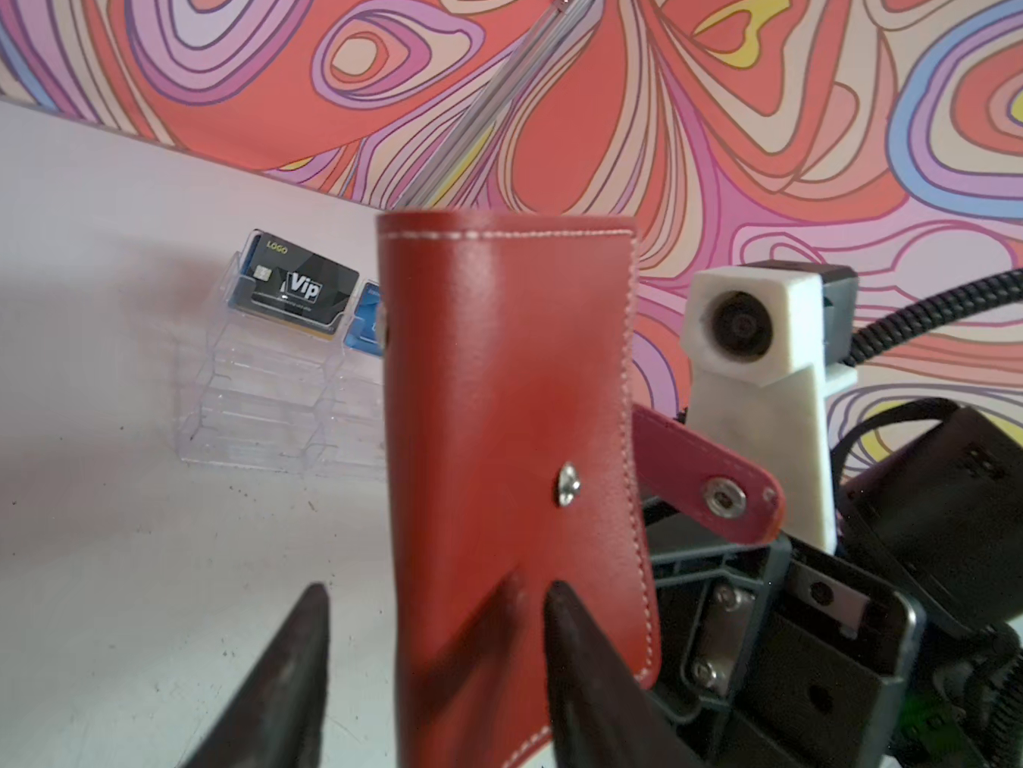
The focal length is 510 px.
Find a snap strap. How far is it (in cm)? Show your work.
Location: (707, 484)
Opposite edges: (682, 512), (718, 445)
Size in pixels = sqrt((718 - 682)**2 + (512 - 445)**2) = 76 px
Physical size ~ 1.9 cm
Depth = focal length * physical size / size in pixels = 510 * 1.9 / 76 = 12.8 cm
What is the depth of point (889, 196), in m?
0.578
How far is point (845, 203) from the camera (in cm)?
60.2
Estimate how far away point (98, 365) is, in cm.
34.9
